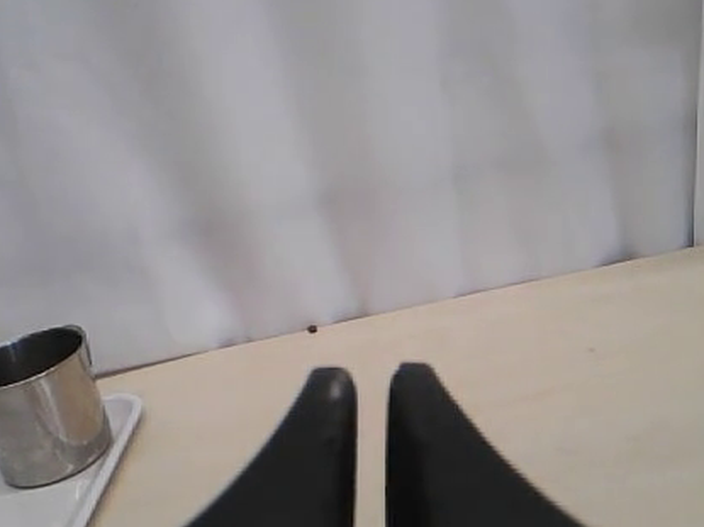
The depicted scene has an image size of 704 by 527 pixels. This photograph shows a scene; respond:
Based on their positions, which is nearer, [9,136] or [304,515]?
[304,515]

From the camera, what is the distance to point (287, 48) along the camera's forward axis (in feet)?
2.134

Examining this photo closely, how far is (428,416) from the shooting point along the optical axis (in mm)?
100

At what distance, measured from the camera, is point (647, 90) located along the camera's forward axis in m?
0.705

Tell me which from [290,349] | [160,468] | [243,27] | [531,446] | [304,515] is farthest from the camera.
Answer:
[290,349]

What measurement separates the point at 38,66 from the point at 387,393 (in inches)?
14.24

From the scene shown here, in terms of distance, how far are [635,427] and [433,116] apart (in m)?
0.296

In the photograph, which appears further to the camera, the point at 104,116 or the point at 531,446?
the point at 104,116

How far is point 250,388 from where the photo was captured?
26.22 inches

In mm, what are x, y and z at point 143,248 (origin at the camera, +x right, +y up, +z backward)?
(-175, 13, -702)

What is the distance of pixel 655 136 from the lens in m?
0.723

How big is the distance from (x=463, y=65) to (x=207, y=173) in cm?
22.7

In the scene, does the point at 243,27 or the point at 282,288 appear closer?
the point at 243,27

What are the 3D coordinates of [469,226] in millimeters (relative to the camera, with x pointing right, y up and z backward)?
(103, 33, -732)

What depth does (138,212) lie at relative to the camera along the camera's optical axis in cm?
68.9

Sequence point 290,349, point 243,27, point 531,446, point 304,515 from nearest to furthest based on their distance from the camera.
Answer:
point 304,515
point 531,446
point 243,27
point 290,349

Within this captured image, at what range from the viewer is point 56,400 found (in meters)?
0.577

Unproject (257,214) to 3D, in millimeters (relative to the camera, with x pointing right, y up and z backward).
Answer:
(-80, 42, -702)

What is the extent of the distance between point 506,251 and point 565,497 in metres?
0.304

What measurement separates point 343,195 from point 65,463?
0.980 feet

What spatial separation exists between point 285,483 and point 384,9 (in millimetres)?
607

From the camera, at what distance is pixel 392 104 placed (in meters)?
0.680

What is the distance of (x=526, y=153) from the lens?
713 mm
